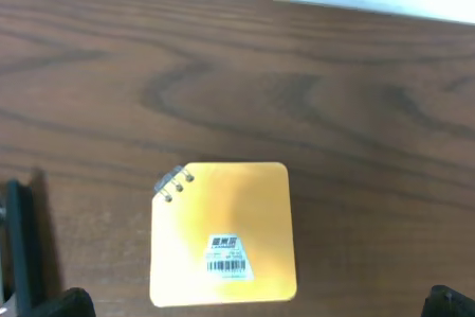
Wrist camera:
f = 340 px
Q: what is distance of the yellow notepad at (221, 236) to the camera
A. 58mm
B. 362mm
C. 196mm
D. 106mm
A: C.
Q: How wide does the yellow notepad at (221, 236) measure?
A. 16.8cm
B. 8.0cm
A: B.
